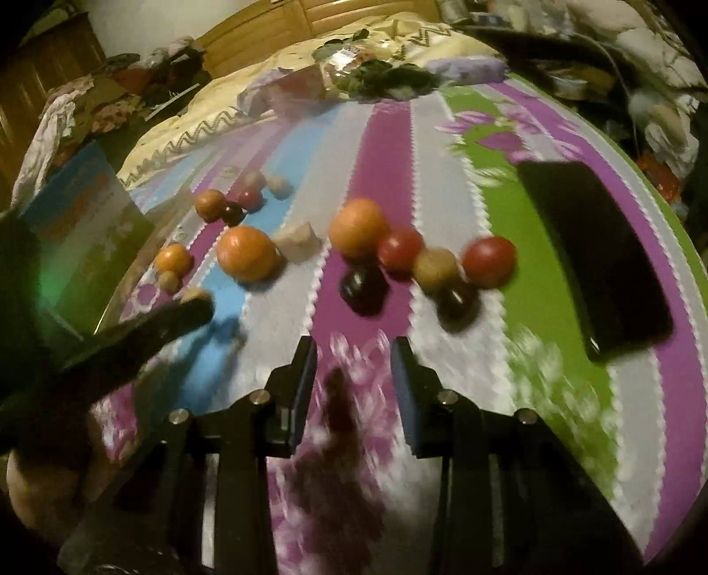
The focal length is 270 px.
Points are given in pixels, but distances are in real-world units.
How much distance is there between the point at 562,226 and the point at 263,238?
19.8 centimetres

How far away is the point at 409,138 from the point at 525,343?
0.233m

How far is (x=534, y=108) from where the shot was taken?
232mm

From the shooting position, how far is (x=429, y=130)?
0.253 meters

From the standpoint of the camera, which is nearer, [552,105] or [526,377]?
[526,377]

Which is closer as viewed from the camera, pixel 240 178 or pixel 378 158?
pixel 378 158

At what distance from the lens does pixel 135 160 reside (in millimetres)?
687

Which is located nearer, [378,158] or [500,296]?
[500,296]

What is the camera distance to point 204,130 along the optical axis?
0.562 meters

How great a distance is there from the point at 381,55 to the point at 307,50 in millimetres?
661

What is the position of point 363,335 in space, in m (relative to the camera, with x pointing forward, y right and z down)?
(0.148, 0.008, 0.030)

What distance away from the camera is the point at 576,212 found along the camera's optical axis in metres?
0.129

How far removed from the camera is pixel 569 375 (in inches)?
3.61

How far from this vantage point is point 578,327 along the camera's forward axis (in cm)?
10.2

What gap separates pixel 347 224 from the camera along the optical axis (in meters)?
0.158

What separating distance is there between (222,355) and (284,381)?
0.103m

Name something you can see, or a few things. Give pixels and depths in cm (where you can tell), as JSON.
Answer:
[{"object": "tan fruit", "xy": [435, 267], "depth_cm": 13.5}, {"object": "dark fruit", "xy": [363, 287], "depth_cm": 14.6}, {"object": "black phone", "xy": [597, 251]}]

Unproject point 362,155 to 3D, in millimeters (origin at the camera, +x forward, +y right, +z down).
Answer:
(266, 14, -133)
